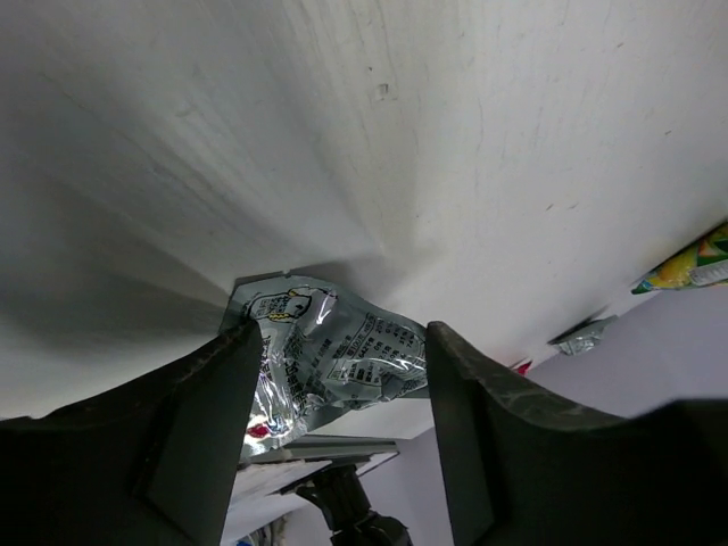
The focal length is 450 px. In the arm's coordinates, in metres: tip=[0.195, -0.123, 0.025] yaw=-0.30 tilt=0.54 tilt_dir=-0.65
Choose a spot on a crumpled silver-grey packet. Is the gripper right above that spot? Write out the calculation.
Crumpled silver-grey packet: pixel (342, 347)
Where the gripper would land: (338, 326)
Gap right in the image ≈ -0.002 m
Gap up in the image ≈ -0.008 m
Image right, in the arm's axes = (cos(yaw), sin(yaw)) = (cos(-0.30), sin(-0.30)) = (0.955, -0.296)
Image up, in the arm's axes = (-sin(yaw), cos(yaw)) = (0.296, 0.955)
Move = gap right · image right + gap up · image up = -0.002 · (0.955, -0.296) + (-0.008) · (0.296, 0.955) = (-0.004, -0.007) m
Target = tip + move = (0.195, -0.123) + (-0.004, -0.007) = (0.191, -0.130) m
Distance to move = √((-0.004)² + (-0.007)²) = 0.008 m
Lined up (within 0.02 m)? 0.008 < 0.02, so yes
